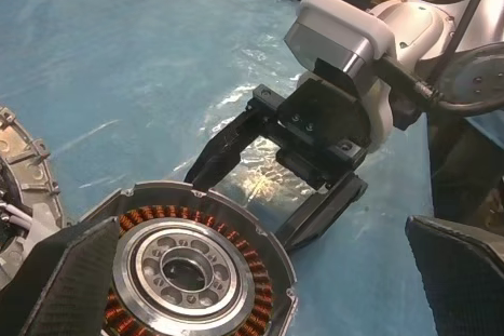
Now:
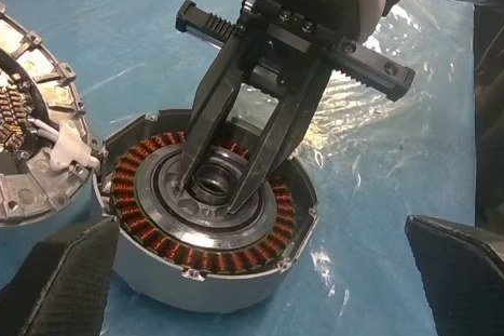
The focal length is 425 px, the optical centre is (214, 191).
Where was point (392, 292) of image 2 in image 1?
out of view
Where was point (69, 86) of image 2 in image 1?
[43, 164]
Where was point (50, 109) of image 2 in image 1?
[22, 192]
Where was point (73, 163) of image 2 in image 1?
hidden
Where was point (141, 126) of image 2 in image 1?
[117, 202]
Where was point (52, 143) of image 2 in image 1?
[25, 230]
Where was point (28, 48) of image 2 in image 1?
[1, 126]
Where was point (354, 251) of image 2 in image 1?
[327, 323]
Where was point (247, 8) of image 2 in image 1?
moved
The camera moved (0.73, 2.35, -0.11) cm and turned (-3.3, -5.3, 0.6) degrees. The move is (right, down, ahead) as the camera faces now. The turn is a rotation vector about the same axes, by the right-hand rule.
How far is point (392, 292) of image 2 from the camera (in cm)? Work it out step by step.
In image 1: out of view, so can't triangulate
Depth by eye ≈ 19.5 cm
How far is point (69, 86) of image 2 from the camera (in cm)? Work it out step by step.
In image 1: (43, 164)
Lens distortion: small
With the camera's turn undone = (43, 164) rotated by (3.3, 5.3, -0.6) degrees = (86, 142)
Parallax in y = 142 - 86 = 56 px
Pixels from centre = 142 - 191 = -49 px
Depth = (focal length * move down - pixels from centre * move ahead) / parallax = (425 * 2.35 - (-49) * (-0.11)) / 56 = (998.75 - 5.39) / 56 = 993.36 / 56 = 17.7 cm
